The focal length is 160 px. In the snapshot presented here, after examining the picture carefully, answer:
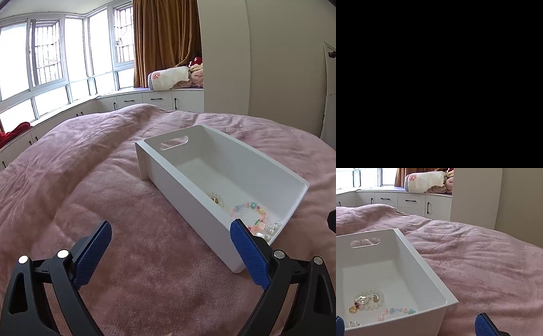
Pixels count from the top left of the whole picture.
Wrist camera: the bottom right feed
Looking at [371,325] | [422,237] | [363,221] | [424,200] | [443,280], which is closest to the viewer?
[371,325]

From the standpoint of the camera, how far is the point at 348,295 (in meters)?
0.311

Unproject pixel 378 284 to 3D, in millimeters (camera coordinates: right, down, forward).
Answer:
(-147, 77, 363)

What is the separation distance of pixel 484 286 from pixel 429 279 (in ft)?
0.607

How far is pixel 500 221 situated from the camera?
125.0 cm

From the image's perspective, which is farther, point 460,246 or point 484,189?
point 484,189

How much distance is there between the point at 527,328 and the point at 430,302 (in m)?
0.213

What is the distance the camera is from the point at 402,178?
2.148m

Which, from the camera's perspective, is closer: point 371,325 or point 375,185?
point 371,325

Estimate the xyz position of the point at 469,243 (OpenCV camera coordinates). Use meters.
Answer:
(0.113, -0.032, 0.599)

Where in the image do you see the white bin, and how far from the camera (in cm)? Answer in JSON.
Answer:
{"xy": [437, 286], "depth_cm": 23.8}

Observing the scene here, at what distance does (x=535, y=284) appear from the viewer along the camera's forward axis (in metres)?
0.409

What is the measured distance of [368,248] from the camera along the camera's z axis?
16.17 inches

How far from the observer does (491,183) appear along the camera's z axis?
1.136m

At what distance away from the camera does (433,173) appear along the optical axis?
1.592m

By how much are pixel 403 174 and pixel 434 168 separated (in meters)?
0.458

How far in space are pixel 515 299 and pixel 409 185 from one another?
164.3cm

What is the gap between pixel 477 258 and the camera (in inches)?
19.82
